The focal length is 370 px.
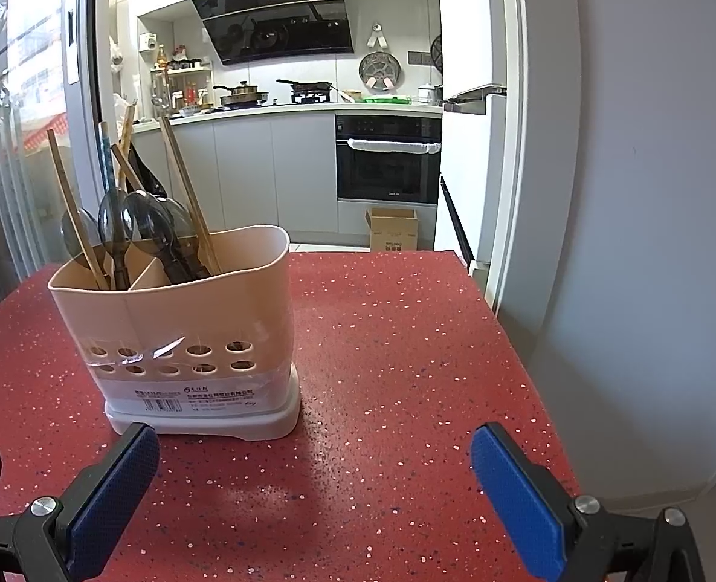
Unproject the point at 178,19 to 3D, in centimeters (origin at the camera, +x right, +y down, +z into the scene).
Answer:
(-117.0, -196.3, 187.5)

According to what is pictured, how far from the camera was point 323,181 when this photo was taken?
1901 millimetres

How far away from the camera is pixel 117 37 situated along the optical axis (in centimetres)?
162.4

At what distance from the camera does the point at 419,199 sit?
1.88 m

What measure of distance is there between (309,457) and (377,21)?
2.42 m

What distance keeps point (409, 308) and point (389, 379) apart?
12.1 cm

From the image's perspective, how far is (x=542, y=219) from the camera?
0.38 m

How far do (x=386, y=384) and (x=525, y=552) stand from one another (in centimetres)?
23.5

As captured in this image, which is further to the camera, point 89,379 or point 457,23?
point 457,23

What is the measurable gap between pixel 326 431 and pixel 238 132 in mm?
1939

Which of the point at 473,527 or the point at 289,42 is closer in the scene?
the point at 473,527

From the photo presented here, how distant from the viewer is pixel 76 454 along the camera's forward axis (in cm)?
20.3

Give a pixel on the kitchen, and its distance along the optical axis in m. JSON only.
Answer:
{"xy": [299, 107], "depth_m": 1.716}

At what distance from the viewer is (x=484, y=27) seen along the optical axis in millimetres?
437

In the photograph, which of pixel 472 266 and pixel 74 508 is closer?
pixel 74 508

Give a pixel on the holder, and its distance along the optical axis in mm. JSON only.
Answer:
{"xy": [179, 330], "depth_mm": 189}

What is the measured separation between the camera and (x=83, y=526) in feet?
0.16

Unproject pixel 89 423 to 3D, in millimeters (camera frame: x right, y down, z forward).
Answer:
(-219, 107, 233)

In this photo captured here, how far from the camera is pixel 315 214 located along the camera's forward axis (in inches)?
78.68
